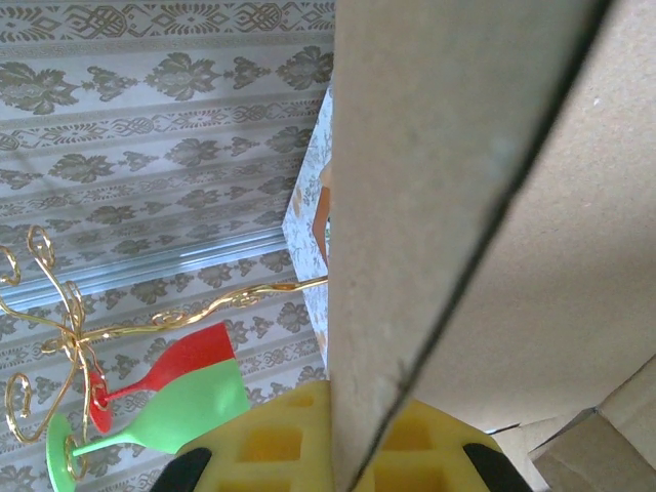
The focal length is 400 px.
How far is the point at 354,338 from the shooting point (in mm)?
69

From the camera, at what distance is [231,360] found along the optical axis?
1.361 ft

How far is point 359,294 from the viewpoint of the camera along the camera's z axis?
6.8 cm

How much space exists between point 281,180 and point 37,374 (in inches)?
22.53

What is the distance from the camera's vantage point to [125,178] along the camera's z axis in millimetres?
544

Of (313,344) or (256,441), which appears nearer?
(256,441)

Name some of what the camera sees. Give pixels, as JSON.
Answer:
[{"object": "box", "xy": [441, 154]}]

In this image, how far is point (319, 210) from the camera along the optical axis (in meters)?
0.535

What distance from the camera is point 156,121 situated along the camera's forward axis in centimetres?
45.8

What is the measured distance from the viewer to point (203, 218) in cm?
74.4

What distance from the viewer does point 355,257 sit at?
0.230 feet

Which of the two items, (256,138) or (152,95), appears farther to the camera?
(256,138)

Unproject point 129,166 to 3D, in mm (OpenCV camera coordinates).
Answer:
(-265, -104, 523)

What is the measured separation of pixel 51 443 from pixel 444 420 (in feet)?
1.309

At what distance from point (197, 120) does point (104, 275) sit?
476mm

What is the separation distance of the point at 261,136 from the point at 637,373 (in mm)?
481

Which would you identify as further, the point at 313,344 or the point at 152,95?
the point at 313,344

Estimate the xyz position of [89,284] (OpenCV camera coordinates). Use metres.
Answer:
(-0.476, 0.076, 0.783)
